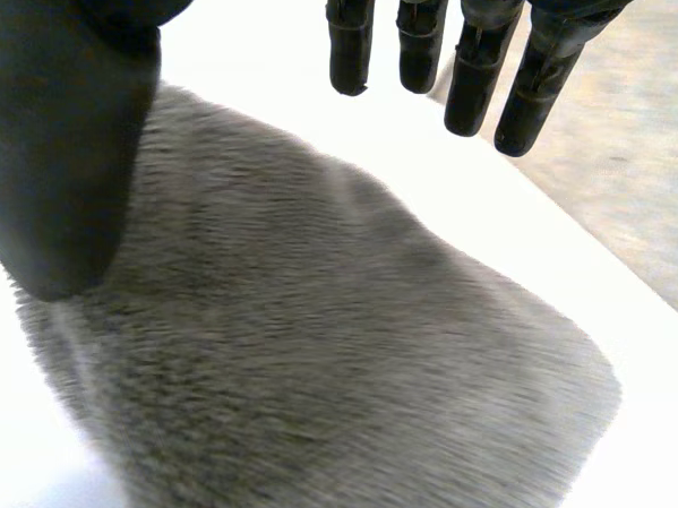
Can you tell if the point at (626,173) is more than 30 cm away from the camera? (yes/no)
Yes
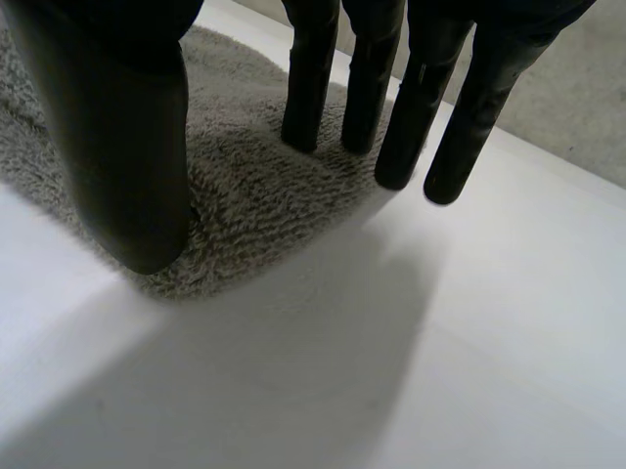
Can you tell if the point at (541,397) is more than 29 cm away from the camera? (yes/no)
No
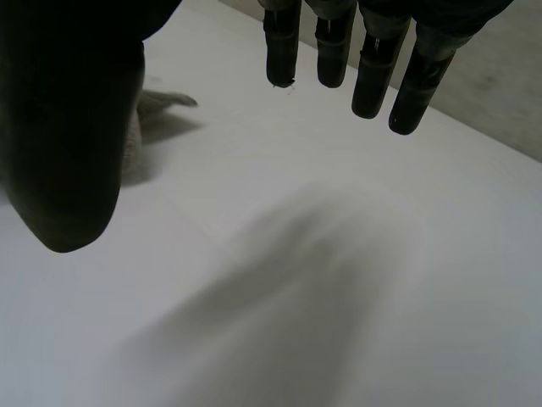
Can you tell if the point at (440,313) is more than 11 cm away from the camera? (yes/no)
Yes
